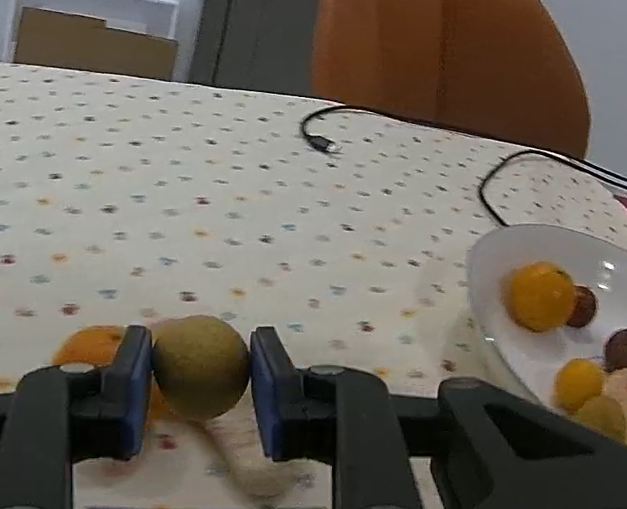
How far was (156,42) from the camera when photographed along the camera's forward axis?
1578mm

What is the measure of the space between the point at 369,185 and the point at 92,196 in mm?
198

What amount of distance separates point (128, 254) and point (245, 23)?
1484 mm

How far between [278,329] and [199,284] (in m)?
0.046

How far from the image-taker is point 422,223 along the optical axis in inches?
16.56

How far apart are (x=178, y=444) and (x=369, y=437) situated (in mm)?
155

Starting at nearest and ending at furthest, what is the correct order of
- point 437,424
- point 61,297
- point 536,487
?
1. point 536,487
2. point 437,424
3. point 61,297

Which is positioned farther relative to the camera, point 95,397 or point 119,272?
point 119,272

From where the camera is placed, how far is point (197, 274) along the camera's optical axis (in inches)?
12.25

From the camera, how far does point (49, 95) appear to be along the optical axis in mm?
438

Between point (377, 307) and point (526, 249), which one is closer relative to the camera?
point (377, 307)

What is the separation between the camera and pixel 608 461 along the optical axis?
0.074m

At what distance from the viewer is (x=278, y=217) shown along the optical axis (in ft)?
1.233

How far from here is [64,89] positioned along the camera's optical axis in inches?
17.81

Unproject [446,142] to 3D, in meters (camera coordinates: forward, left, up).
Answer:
(0.568, -0.126, 0.102)

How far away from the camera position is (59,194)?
33.4cm

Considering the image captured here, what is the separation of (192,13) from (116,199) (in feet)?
4.660

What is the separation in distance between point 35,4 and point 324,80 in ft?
4.193

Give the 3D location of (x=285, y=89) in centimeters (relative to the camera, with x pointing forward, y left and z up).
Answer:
(176.8, 7.6, 47.9)

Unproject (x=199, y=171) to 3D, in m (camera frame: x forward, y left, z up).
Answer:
(0.397, 0.073, 0.054)

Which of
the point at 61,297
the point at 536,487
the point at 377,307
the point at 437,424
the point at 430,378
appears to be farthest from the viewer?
the point at 377,307

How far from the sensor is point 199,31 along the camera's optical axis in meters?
1.622

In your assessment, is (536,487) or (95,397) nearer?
(536,487)
